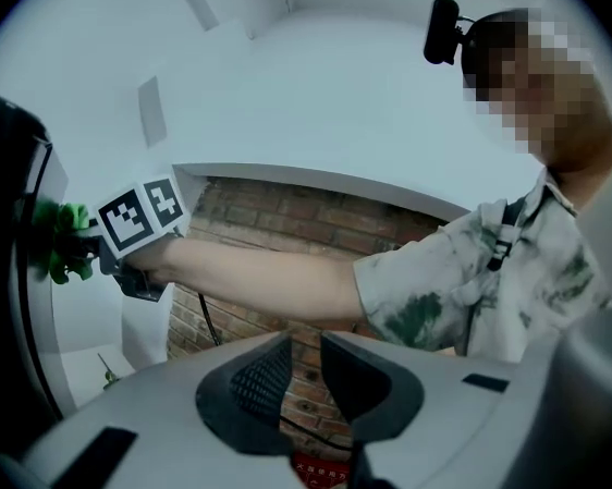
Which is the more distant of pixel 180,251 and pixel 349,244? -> Pixel 349,244
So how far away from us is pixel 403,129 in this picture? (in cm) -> 31.2 cm
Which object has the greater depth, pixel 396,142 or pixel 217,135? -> Pixel 217,135
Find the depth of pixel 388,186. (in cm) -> 31.6 cm
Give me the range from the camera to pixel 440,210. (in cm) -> 32.1 cm
